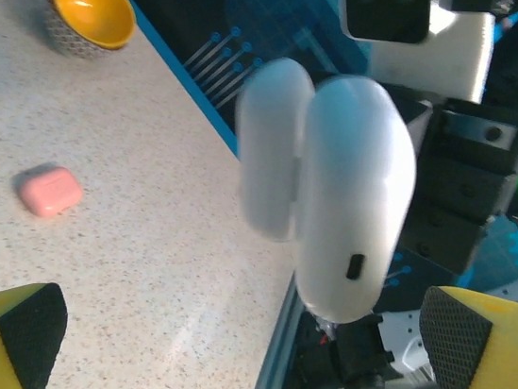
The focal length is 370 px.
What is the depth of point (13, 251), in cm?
33.3
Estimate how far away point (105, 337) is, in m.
0.357
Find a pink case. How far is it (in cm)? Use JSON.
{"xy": [53, 191], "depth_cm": 37.0}
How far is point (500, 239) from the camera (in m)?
0.641
